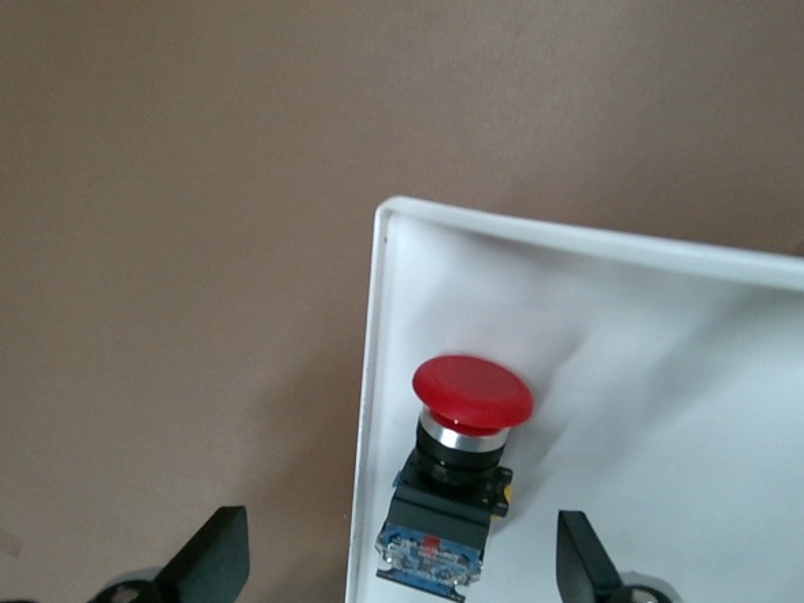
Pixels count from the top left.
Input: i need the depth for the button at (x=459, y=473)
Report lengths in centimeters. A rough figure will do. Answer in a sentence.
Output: It's 17cm away.
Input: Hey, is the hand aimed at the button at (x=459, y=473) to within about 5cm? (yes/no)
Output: Yes.
